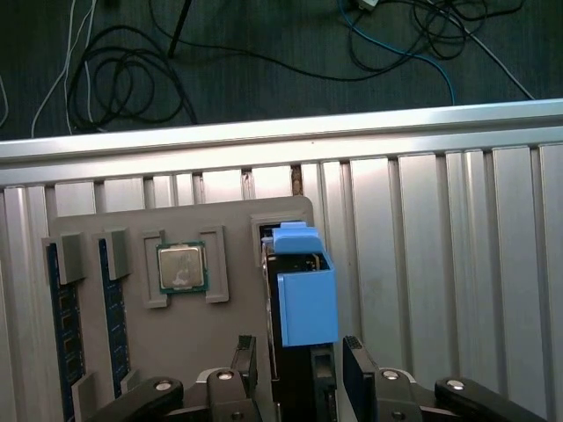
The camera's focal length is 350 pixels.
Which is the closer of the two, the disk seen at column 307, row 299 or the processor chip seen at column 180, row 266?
disk
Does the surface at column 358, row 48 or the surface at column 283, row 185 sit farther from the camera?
surface at column 358, row 48
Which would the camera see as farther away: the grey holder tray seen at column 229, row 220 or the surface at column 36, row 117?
surface at column 36, row 117
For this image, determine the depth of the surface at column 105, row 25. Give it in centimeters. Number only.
111.5
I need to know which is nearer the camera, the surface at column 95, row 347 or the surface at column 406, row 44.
surface at column 95, row 347
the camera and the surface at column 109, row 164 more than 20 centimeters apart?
yes
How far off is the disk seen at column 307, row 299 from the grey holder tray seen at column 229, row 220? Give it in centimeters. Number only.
15.9
